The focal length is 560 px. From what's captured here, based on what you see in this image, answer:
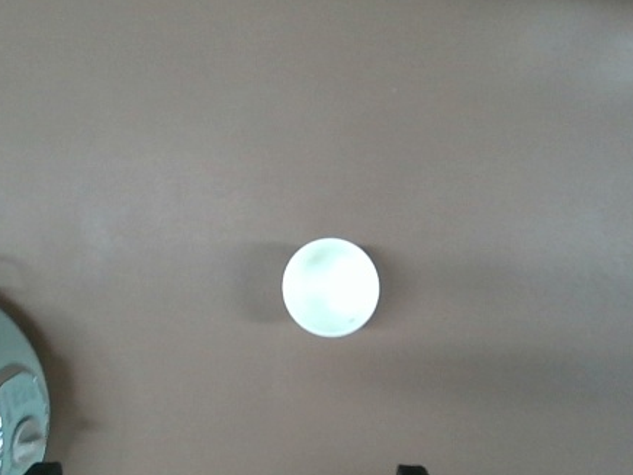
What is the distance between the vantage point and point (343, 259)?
1.550 feet

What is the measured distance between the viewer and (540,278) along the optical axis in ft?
1.761

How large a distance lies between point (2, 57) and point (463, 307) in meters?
0.504

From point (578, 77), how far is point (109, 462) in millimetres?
573

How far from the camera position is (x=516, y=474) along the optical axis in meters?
0.532

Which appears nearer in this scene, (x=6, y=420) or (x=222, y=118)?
(x=6, y=420)

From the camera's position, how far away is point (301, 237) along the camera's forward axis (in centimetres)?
53.5

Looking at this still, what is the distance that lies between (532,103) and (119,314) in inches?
17.03

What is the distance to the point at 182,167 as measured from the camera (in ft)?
1.752

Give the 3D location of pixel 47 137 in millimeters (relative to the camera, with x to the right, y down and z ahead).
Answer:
(-262, -98, 532)

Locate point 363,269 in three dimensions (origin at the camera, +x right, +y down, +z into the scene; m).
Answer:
(0.038, 0.027, 0.470)

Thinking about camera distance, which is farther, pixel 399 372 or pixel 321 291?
pixel 399 372

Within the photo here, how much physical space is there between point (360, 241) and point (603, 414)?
277 mm

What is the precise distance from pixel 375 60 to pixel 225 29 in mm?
143

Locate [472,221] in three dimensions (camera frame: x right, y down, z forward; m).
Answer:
(0.143, -0.014, 0.537)

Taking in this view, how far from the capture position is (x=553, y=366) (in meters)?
0.535

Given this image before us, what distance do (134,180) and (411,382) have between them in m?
0.327

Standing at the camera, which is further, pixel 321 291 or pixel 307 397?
pixel 307 397

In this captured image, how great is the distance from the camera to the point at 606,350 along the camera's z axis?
53.6 cm

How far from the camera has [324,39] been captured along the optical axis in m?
0.539

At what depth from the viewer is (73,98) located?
53.4 centimetres
